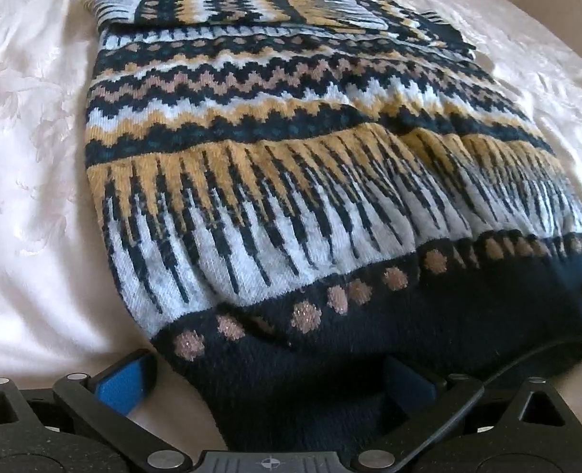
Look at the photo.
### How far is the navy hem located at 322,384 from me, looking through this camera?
117 mm

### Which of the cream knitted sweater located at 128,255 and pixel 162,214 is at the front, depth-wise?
not visible

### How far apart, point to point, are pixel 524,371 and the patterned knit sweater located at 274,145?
168 mm

